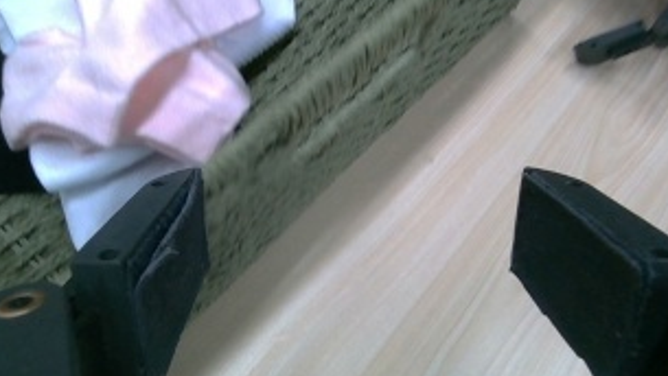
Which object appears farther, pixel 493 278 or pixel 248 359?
pixel 493 278

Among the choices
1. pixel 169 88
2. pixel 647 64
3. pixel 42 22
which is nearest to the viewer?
pixel 169 88

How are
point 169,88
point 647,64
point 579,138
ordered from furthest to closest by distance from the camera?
point 647,64
point 579,138
point 169,88

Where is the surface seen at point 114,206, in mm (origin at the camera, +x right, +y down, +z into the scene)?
(-93, 8, 198)

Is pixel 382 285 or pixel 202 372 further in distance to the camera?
pixel 382 285

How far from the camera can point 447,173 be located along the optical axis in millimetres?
272

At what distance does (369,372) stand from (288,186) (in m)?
0.10

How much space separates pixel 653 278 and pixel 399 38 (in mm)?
115

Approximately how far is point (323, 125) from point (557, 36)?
233 millimetres

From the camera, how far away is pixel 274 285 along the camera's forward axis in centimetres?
23.0

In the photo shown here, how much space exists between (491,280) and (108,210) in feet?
0.62

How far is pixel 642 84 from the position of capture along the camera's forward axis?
1.071ft

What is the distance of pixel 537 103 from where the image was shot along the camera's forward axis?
30.4 centimetres

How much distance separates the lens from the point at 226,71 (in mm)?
213

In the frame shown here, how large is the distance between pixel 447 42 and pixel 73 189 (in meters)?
0.18

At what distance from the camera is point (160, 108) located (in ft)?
0.64

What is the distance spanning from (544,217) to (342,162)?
0.15 meters

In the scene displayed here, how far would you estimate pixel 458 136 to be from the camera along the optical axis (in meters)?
0.28

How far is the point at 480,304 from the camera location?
0.808ft

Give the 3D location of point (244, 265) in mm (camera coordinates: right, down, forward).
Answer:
(-42, 36, 220)

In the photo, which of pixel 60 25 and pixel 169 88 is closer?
pixel 169 88

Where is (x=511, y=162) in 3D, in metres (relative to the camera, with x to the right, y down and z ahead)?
(0.104, -0.015, 0.283)

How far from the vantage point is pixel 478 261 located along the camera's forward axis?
255 mm
